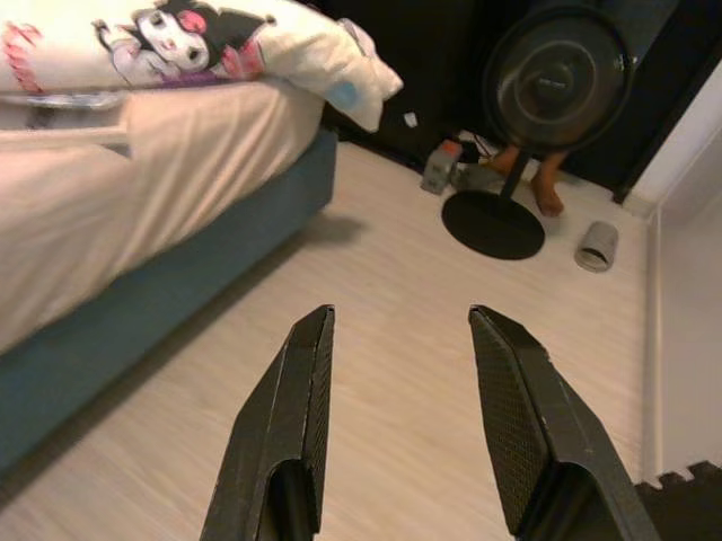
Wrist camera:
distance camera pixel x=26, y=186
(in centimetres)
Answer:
51.2
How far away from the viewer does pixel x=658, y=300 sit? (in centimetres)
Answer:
119.9
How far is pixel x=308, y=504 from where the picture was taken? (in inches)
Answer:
2.8
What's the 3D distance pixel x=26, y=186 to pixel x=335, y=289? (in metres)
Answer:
0.702
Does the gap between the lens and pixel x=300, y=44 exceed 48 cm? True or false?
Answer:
True
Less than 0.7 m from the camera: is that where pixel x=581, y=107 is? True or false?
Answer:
False
